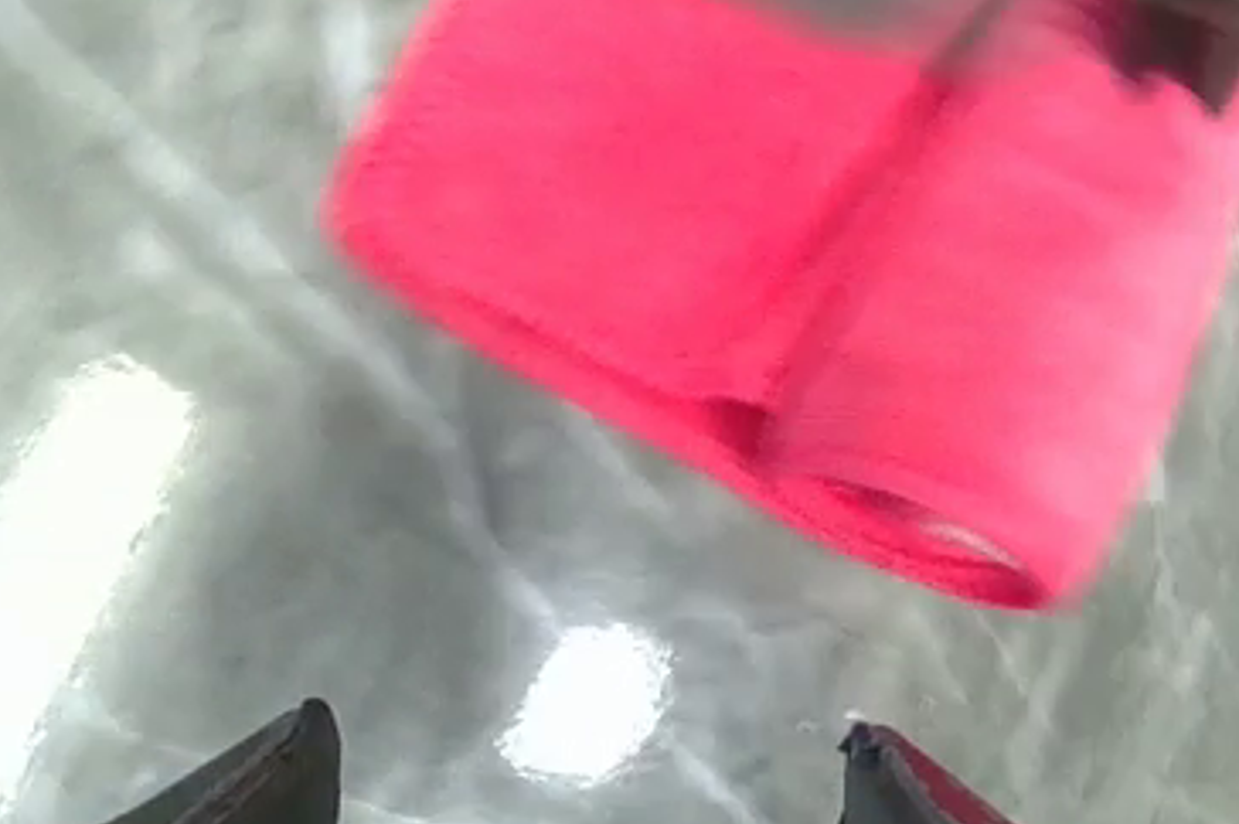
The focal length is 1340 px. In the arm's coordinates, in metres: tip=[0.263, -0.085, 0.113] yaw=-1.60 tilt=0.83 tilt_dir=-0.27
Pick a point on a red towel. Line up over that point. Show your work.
Red towel: at (876, 291)
Spot straight below the gripper: (476, 635)
Offset right in the image ≈ 0.065 m
Offset up in the image ≈ 0.062 m
Image right, in the arm's axes = (cos(yaw), sin(yaw)) = (cos(-1.60), sin(-1.60)) = (-0.029, -1.000)
Image up, in the arm's axes = (-sin(yaw), cos(yaw)) = (1.000, -0.029)
Move = offset right × image right + offset up × image up = 0.065 × (-0.029, -1.000) + 0.062 × (1.000, -0.029) = (0.060, -0.067) m
Goal = tip + move = (0.263, -0.085) + (0.060, -0.067) = (0.323, -0.152) m
Distance to move = √(0.060² + (-0.067)²) = 0.090 m
Lined up before moving (within 0.02 m)? 0.090 ≥ 0.02, so no
